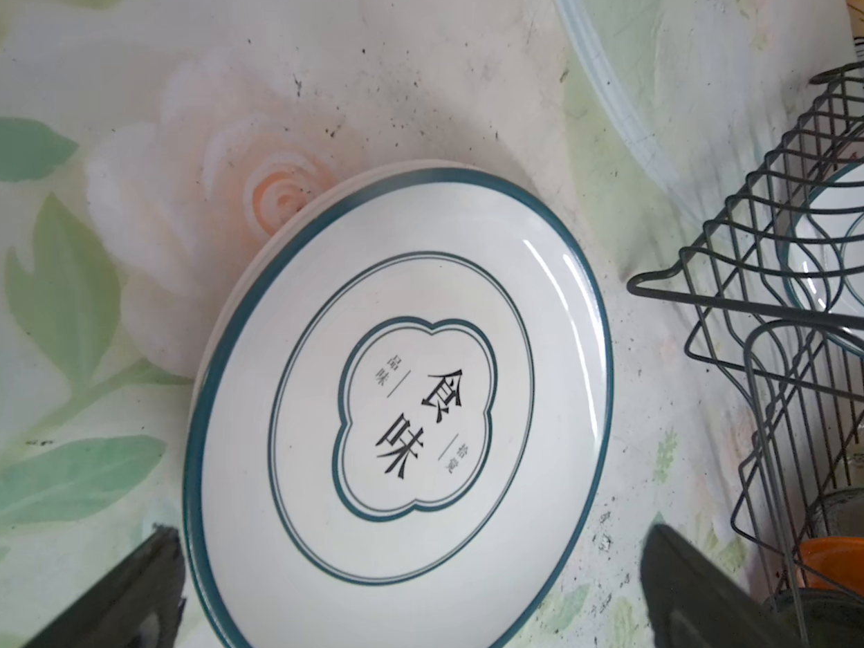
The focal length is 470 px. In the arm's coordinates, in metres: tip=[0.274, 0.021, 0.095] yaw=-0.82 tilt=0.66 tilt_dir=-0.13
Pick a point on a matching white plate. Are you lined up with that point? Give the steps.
Matching white plate: pixel (402, 402)
Spot straight below the gripper: (306, 448)
Offset right in the picture ≈ 0.036 m
Offset up in the picture ≈ 0.008 m
Picture right, in the arm's axes = (cos(yaw), sin(yaw)) = (cos(-0.82), sin(-0.82)) = (0.682, -0.731)
Picture up, in the arm's axes = (-sin(yaw), cos(yaw)) = (0.731, 0.682)
Move = offset right × picture right + offset up × picture up = 0.036 × (0.682, -0.731) + 0.008 × (0.731, 0.682) = (0.030, -0.021) m
Goal = tip + move = (0.274, 0.021) + (0.030, -0.021) = (0.304, 0.000) m
Length of the move = √(0.030² + (-0.021)²) = 0.037 m
Lined up (within 0.02 m)? 0.037 ≥ 0.02, so no
